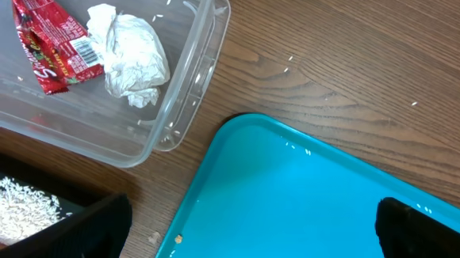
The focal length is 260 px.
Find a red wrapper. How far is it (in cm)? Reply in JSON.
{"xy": [62, 56], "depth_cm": 23.4}
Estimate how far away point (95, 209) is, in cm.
7.7
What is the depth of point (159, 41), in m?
0.29
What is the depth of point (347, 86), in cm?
31.0
